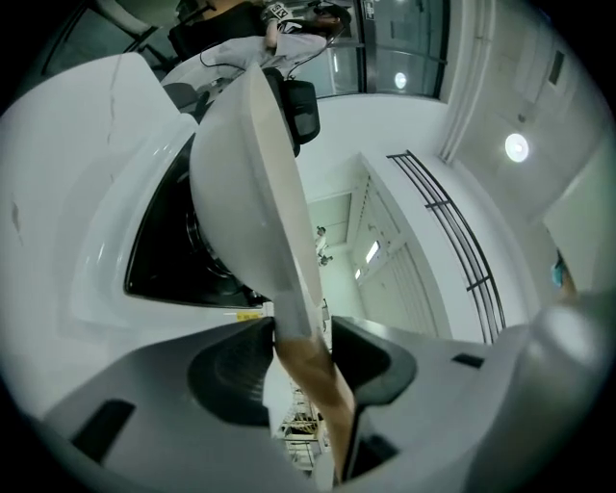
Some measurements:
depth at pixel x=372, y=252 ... 331.9 cm
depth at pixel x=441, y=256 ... 155.1 cm
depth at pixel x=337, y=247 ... 648.7 cm
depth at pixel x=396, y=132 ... 222.4 cm
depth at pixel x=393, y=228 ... 263.7 cm
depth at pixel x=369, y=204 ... 357.6 cm
